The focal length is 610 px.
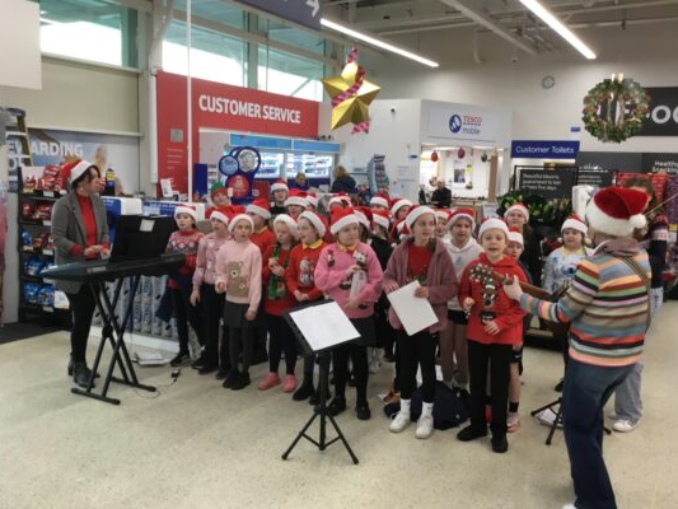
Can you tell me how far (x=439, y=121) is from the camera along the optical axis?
43.9 feet

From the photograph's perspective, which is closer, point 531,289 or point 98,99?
point 531,289

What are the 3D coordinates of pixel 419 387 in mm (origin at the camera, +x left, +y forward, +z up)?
(-581, 4422, -964)

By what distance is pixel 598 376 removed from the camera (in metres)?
2.72

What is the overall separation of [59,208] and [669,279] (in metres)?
6.10

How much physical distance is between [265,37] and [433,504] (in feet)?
40.8

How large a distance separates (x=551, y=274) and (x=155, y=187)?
771cm

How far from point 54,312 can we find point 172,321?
4.86 ft

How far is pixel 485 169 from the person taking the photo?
16279 mm

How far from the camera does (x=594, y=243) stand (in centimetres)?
298

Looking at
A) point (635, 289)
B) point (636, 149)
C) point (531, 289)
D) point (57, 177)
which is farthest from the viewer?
point (636, 149)

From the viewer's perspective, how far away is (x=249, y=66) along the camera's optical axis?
1351 centimetres

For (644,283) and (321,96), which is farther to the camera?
(321,96)

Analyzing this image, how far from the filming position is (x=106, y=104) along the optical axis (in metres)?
9.92

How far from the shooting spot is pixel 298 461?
11.5 ft

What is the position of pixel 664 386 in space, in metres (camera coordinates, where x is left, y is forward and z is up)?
(-2.68, 5.03, -1.08)

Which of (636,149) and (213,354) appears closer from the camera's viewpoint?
(213,354)

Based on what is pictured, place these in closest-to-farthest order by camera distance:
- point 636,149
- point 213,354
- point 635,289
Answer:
point 635,289
point 213,354
point 636,149

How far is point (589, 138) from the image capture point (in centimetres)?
1491

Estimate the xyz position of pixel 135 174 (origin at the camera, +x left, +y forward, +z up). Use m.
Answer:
(3.56, 10.62, 1.39)

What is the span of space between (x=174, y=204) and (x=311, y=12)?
87.3 inches

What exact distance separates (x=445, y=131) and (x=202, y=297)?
32.0 feet

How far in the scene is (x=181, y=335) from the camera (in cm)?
517
